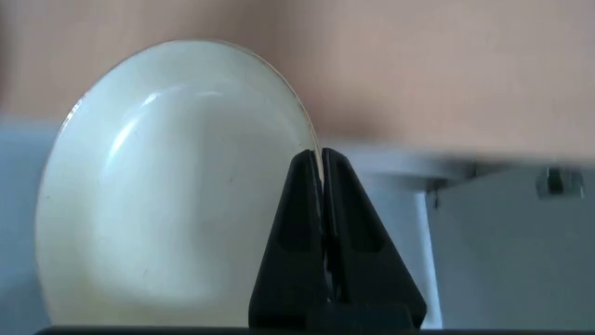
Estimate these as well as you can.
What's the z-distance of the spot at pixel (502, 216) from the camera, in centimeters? 40.0 centimeters.
